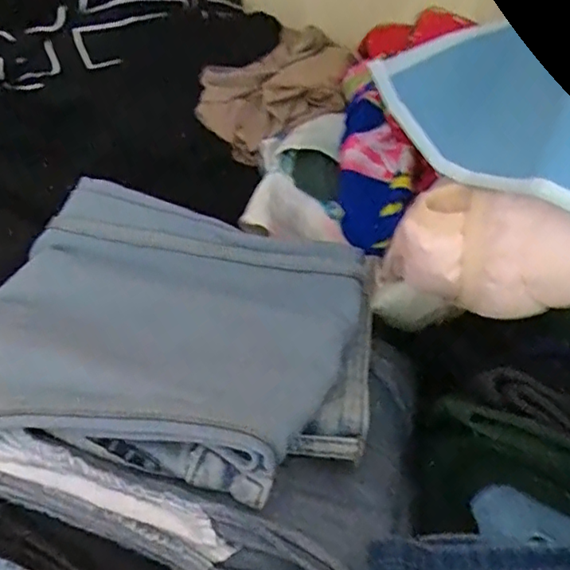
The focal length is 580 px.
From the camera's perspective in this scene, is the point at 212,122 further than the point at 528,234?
Yes

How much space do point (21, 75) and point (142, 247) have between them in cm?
19.6

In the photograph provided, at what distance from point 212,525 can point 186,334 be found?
0.350 ft

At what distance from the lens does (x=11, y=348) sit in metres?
0.304

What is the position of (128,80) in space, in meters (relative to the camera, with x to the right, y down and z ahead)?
(-0.140, -0.182, 0.517)

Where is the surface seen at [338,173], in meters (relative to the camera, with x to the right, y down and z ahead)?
(0.040, -0.082, 0.426)

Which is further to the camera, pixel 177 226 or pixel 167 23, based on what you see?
pixel 167 23

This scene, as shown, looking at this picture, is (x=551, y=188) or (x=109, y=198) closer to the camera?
(x=551, y=188)

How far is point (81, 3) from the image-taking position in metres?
0.449

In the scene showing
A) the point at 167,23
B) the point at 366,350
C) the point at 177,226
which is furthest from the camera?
the point at 167,23

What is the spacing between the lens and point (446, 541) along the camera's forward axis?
27.4 cm

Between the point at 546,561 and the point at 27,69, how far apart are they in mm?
485

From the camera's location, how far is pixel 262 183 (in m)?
0.445

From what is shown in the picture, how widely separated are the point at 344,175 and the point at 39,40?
0.844ft

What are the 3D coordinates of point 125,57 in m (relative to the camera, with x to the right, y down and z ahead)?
(-0.135, -0.192, 0.490)

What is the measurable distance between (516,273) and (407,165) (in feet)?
0.401

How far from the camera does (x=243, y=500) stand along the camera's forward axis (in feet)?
0.862

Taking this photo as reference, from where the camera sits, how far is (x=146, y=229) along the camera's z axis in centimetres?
40.8

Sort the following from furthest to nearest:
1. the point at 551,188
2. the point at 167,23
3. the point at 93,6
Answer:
the point at 167,23 > the point at 93,6 > the point at 551,188

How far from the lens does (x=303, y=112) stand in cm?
47.3

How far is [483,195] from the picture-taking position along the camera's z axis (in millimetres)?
276

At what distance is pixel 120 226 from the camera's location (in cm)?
40.9

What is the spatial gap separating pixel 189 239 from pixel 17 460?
0.178 meters
